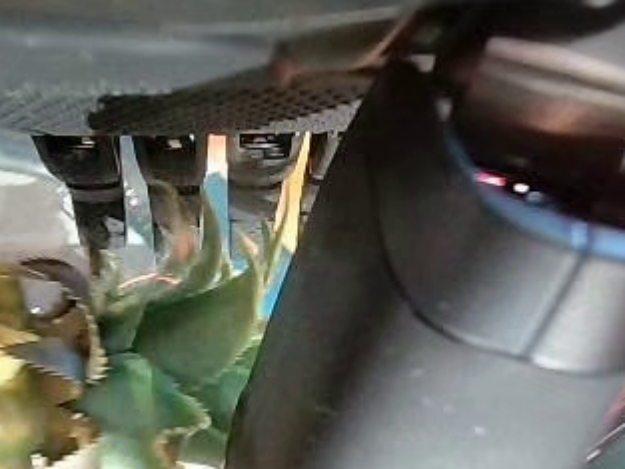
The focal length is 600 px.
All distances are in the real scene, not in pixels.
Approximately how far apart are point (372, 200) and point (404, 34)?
0.016 m

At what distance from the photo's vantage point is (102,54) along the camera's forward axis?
0.063 m

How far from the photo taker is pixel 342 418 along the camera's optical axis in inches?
2.55

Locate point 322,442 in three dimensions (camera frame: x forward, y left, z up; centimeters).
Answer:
(6.7, -0.1, -2.4)

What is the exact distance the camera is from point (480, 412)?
6.2cm

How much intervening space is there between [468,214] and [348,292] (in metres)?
0.014

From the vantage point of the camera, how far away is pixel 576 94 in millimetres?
60

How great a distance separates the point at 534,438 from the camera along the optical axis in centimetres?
6.4

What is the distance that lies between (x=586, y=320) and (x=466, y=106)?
0.87 inches

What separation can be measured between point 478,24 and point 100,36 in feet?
0.116

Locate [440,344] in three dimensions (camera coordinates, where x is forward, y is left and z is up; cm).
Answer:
(5.9, -1.2, -1.1)

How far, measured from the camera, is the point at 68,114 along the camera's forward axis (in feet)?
0.300

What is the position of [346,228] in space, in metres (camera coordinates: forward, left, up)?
(0.064, -0.003, 0.000)

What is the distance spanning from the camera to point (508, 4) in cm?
5.7

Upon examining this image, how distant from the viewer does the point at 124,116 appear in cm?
9.0

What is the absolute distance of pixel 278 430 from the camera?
72mm
